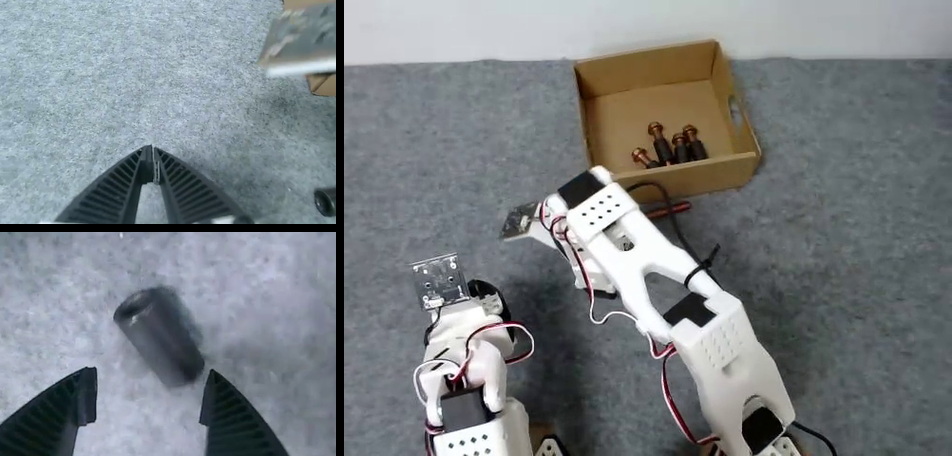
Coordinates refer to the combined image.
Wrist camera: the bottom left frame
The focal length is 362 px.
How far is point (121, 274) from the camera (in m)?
0.128
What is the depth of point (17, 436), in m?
0.095
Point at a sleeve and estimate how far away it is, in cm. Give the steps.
Location: (159, 336)
Opposite edges: (134, 293), (198, 376)
Span in the image = √((198 − 134)² + (376 − 293)²) = 105 px
Physical span ≈ 3.8 cm
Depth = focal length × physical span ÷ span in the image = 362 × 3.8 ÷ 105 = 13.1 cm
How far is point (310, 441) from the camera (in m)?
0.160
